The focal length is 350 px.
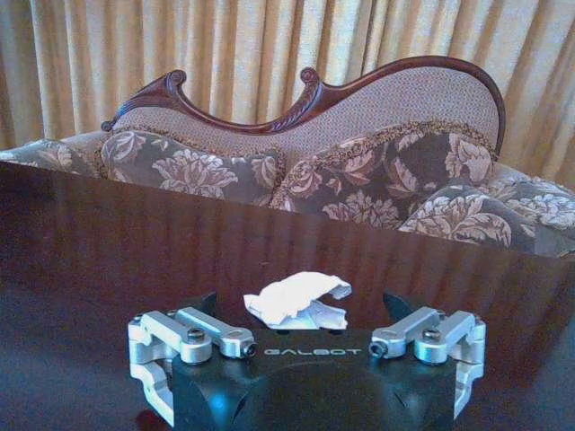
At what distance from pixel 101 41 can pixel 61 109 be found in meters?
0.50

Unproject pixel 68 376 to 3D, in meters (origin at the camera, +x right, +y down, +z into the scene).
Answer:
(-0.096, 0.071, 0.155)

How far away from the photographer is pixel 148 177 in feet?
4.31

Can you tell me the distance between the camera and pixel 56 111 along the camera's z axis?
2.14 m

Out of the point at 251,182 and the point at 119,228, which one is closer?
the point at 119,228

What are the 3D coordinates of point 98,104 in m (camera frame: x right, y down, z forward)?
(-1.130, -0.691, 2.127)

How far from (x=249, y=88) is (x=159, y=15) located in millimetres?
617

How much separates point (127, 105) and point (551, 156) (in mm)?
2136

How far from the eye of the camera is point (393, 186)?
1.21 metres

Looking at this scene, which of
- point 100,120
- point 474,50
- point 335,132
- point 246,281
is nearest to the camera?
point 246,281

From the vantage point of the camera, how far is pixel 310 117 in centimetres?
146.7

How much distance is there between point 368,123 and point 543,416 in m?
1.31

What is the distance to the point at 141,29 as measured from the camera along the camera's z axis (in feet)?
6.36

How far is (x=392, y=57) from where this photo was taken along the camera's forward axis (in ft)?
6.04

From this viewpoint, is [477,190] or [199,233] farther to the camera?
[477,190]

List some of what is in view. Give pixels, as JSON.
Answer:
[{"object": "white crumpled scrap", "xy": [296, 296]}]

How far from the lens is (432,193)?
1.18 meters

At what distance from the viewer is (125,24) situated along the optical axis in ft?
6.36
